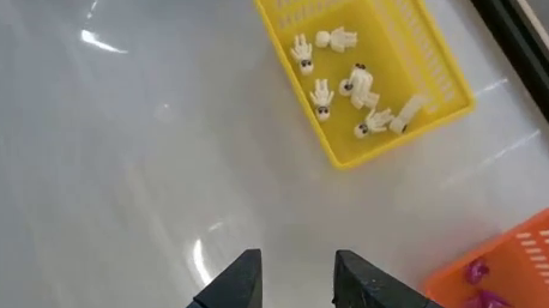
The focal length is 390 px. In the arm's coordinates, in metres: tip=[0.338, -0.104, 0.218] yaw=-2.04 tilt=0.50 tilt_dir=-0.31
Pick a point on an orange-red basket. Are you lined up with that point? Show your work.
Orange-red basket: pixel (537, 281)
Spot straight below the gripper: (305, 264)
Gap right in the image: about 0.188 m
Gap up in the image: about -0.012 m
Image right, in the arm's axes = (cos(yaw), sin(yaw)) = (cos(-2.04), sin(-2.04)) = (-0.452, -0.892)
Image up, in the arm's axes = (-sin(yaw), cos(yaw)) = (0.892, -0.452)
Move = gap right * image right + gap up * image up = 0.188 * (-0.452, -0.892) + (-0.012) * (0.892, -0.452) = (-0.096, -0.162) m
Goal = tip + move = (0.338, -0.104) + (-0.096, -0.162) = (0.242, -0.266) m
Distance to move = sqrt((-0.096)^2 + (-0.162)^2) = 0.188 m
Lined up (within 0.02 m)? 0.188 >= 0.02, so no
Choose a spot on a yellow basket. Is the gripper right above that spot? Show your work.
Yellow basket: pixel (360, 71)
Spot straight below the gripper: (305, 264)
Gap right in the image: about 0.046 m
Gap up in the image: about 0.157 m
Image right, in the arm's axes = (cos(yaw), sin(yaw)) = (cos(-2.04), sin(-2.04)) = (-0.452, -0.892)
Image up, in the arm's axes = (-sin(yaw), cos(yaw)) = (0.892, -0.452)
Move = gap right * image right + gap up * image up = 0.046 * (-0.452, -0.892) + 0.157 * (0.892, -0.452) = (0.119, -0.112) m
Goal = tip + move = (0.338, -0.104) + (0.119, -0.112) = (0.457, -0.216) m
Distance to move = sqrt(0.119^2 + (-0.112)^2) = 0.163 m
Lined up (within 0.02 m)? 0.163 >= 0.02, so no
